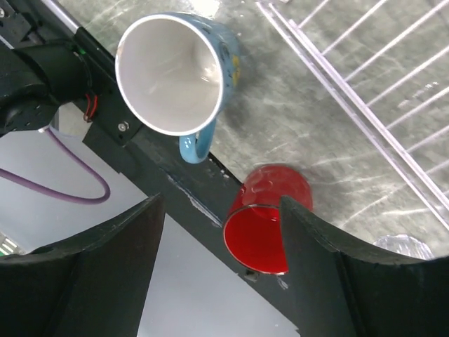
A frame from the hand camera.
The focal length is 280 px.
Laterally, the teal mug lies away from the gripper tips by 1.8 in left.
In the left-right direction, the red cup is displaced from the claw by 1.2 in right.
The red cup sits 12.3 in from the camera.
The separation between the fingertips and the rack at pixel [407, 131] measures 8.4 in.
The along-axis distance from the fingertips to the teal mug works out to 6.8 in.
